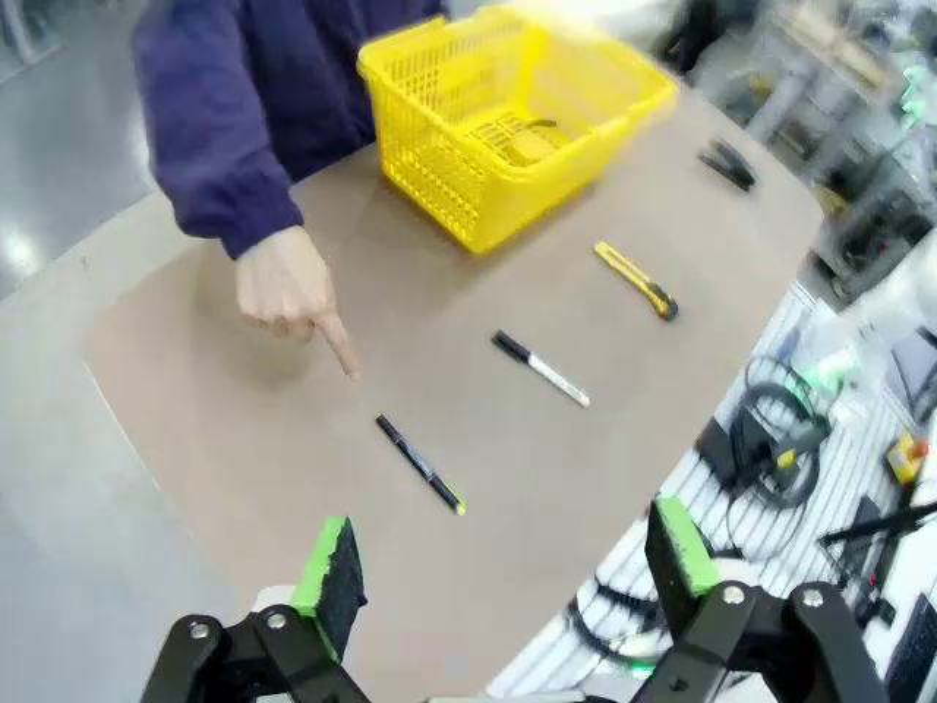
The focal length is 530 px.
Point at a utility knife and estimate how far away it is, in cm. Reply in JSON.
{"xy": [637, 279], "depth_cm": 68.6}
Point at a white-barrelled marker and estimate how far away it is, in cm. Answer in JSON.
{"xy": [540, 369], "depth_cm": 60.0}
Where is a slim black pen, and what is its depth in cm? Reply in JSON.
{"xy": [420, 466], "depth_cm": 52.7}
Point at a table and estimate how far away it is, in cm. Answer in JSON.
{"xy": [220, 426], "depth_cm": 50.8}
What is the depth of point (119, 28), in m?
2.074
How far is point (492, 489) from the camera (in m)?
0.537
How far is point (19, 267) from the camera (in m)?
1.405
